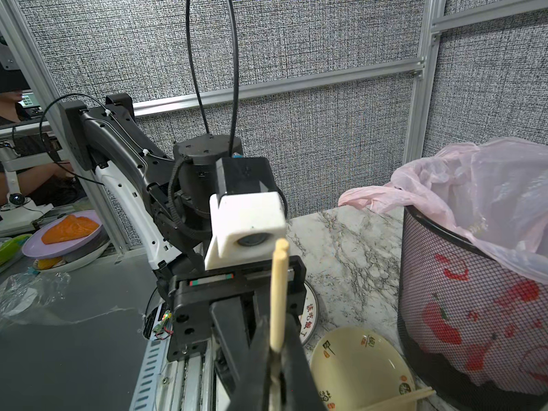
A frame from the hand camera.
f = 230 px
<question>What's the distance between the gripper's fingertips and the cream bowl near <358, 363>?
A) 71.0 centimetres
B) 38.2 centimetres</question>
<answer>B</answer>
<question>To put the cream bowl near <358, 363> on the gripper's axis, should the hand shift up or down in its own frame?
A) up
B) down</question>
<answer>B</answer>
